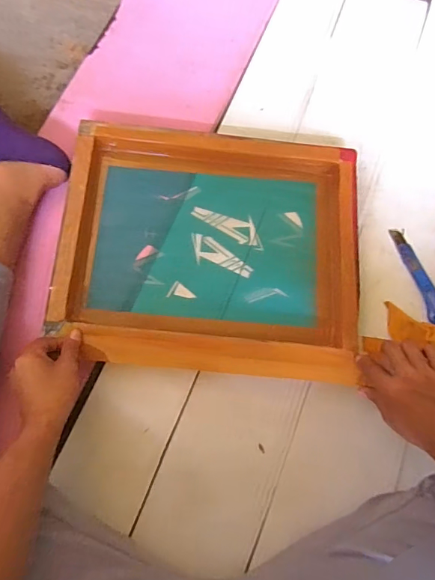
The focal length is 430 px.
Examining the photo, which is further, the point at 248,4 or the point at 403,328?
the point at 248,4

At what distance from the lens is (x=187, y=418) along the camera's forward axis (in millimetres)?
630

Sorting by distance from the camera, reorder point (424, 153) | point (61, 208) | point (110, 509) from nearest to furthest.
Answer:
point (110, 509) < point (61, 208) < point (424, 153)

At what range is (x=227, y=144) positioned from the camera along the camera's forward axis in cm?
69.3

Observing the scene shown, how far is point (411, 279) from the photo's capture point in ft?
2.208

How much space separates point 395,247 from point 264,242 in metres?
0.209

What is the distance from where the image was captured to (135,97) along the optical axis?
738 millimetres

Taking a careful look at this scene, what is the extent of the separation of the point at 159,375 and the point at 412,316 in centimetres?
39.1

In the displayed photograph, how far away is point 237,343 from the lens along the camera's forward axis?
0.648m

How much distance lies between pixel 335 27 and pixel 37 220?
644 mm

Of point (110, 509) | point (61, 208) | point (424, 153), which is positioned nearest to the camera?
point (110, 509)

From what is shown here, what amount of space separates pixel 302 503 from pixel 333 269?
33.0 cm

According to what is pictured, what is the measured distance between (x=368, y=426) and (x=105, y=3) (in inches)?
34.29

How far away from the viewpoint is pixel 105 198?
2.240 feet

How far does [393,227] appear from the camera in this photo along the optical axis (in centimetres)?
69.6

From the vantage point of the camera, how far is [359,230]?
0.698 metres

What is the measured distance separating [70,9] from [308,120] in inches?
19.59

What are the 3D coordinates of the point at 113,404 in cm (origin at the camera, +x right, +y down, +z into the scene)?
(-14.8, 16.1, 61.9)

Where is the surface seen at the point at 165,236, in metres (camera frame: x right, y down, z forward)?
(-0.084, -0.088, 0.680)

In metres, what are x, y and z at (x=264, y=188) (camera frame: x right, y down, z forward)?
(0.077, -0.168, 0.696)

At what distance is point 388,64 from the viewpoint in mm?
761

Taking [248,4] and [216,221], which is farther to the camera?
[248,4]
